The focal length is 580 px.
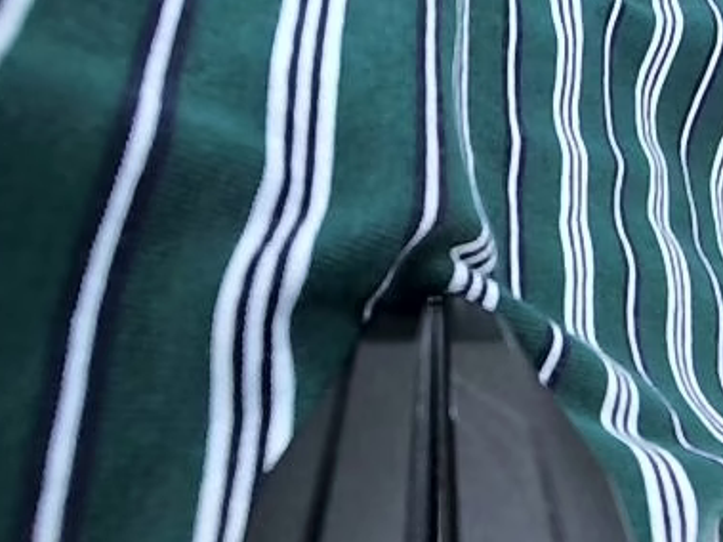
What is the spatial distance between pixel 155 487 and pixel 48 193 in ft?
0.121

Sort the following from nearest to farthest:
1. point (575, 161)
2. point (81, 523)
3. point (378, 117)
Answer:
point (81, 523) → point (378, 117) → point (575, 161)

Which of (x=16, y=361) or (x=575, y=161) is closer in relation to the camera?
(x=16, y=361)

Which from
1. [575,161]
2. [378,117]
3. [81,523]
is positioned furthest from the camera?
[575,161]

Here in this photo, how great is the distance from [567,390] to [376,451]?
0.170 feet

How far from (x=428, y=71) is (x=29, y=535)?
0.276ft

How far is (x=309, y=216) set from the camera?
0.083 meters

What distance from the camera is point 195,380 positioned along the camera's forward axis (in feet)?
0.243

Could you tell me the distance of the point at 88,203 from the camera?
7.0 cm

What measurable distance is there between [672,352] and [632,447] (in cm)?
5.1

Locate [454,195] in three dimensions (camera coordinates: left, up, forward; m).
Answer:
(-0.015, 0.012, 0.090)

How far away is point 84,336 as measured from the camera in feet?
0.229

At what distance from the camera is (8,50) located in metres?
0.069

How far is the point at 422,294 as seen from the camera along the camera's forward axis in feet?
0.283

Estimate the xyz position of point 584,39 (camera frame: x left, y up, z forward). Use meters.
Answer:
(-0.061, 0.063, 0.155)

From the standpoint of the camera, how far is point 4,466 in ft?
0.213

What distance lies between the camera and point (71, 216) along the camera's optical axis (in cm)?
7.0

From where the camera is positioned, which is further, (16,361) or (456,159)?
(456,159)

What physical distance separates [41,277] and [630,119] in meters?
0.151

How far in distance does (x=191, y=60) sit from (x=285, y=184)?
0.068 ft

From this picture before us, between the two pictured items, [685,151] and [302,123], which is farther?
[685,151]

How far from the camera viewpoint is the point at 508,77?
5.35 inches

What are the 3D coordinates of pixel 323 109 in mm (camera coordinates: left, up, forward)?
(6, 24, 88)
